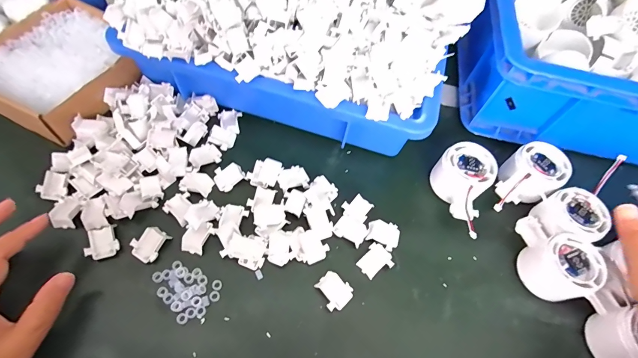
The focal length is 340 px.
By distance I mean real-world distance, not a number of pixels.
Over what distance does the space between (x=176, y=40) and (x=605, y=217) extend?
0.479 m

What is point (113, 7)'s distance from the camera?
35.1cm

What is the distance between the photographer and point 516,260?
1.212ft

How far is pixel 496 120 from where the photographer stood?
0.432 meters

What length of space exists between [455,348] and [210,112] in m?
0.374

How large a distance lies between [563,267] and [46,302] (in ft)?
1.483

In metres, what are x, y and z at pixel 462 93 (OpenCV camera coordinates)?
(0.198, -0.119, 0.472)

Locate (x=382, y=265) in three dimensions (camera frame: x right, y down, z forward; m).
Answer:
(0.065, 0.089, 0.350)

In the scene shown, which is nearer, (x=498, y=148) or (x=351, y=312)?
(x=351, y=312)

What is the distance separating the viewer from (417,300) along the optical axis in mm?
342

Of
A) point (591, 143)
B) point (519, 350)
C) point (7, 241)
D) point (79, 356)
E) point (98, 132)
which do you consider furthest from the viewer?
point (591, 143)

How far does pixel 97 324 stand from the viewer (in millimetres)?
306

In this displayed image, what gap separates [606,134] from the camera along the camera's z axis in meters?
0.414

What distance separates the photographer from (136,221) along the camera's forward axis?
34.6 centimetres

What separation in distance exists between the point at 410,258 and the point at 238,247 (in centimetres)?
17.9

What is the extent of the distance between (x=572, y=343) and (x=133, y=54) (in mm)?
539

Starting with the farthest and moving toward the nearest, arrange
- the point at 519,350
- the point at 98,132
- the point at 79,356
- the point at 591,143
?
the point at 591,143
the point at 98,132
the point at 519,350
the point at 79,356

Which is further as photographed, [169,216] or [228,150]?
[228,150]

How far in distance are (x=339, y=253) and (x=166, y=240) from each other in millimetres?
175

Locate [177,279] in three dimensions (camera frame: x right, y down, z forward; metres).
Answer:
(-0.134, 0.095, 0.318)

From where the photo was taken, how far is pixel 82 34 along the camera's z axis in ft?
1.365

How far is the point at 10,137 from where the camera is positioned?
395 millimetres

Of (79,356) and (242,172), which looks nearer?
(79,356)
